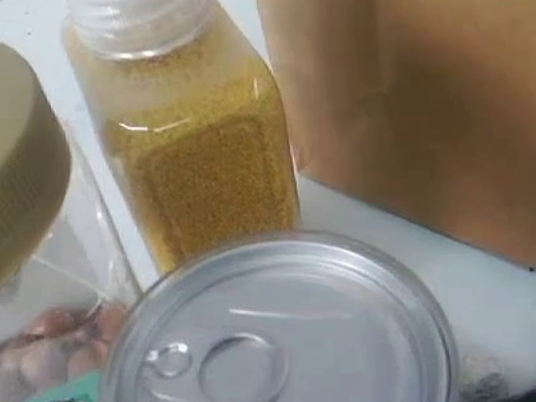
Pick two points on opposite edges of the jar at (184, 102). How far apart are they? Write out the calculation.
True size ≈ 5.2 cm
Opposite edges: (99, 134), (268, 71)
Size in the image = √((268 - 99)² + (134 - 71)²) = 180 px
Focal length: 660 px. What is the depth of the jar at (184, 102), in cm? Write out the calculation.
Distance = focal length × true size / size in the image = 660 × 5.2 / 180 = 19.1 cm
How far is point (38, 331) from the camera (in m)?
0.15
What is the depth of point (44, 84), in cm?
45.3
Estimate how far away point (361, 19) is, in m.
0.25
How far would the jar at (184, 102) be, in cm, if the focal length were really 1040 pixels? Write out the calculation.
Distance = focal length × true size / size in the image = 1040 × 5.2 / 180 = 30.0 cm
